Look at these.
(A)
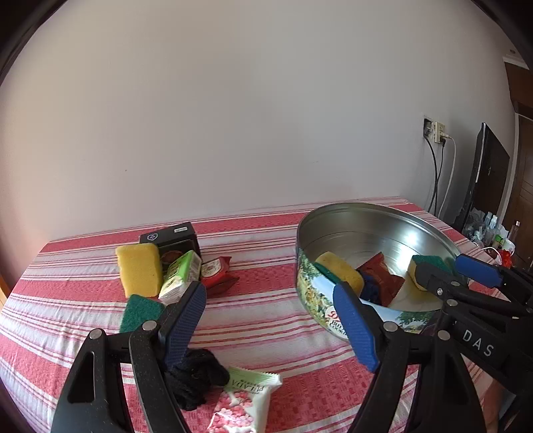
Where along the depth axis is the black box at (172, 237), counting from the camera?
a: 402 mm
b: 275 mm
b
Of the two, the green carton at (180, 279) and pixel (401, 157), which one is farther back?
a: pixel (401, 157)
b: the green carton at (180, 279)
a
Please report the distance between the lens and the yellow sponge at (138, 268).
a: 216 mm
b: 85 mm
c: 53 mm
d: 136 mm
a
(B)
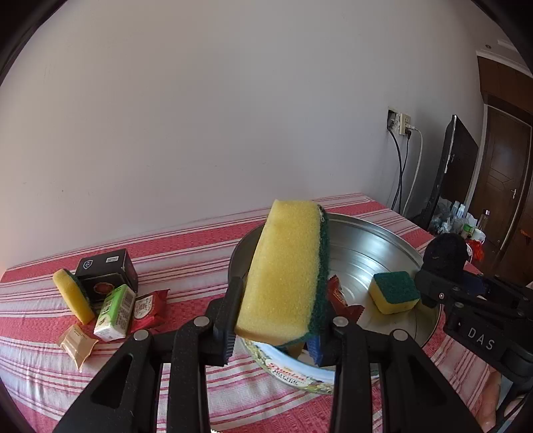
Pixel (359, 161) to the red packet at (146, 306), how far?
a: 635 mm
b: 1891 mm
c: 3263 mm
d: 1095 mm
a
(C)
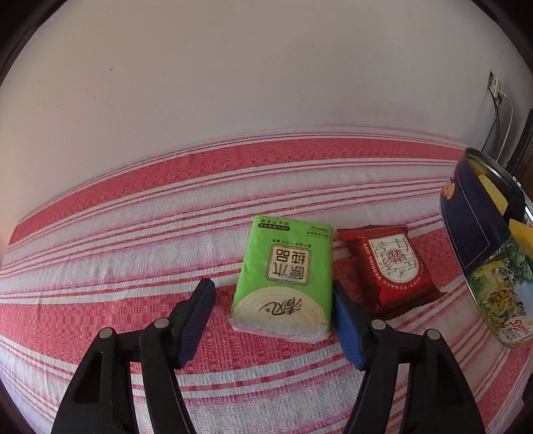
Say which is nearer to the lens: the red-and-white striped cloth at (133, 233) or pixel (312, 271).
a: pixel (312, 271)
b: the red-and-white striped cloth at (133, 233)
a
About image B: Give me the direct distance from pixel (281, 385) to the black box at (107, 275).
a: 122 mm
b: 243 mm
b
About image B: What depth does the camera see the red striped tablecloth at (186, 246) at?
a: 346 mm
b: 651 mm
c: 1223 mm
a
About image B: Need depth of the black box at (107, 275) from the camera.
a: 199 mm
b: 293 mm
a
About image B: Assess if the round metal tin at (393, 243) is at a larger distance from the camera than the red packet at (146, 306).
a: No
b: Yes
b
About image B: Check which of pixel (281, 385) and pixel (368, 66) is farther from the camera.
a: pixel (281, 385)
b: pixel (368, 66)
b
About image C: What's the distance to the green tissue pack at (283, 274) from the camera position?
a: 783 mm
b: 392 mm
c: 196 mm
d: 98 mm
d
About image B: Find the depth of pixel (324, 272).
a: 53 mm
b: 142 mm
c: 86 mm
c
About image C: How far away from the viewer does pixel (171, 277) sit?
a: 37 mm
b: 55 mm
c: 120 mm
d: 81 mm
c
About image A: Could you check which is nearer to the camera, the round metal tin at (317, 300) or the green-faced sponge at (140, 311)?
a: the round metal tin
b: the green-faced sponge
b
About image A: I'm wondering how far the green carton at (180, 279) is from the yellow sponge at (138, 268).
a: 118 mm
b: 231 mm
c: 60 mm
c
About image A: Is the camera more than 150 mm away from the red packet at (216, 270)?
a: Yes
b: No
a
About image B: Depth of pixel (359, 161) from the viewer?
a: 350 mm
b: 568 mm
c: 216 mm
b
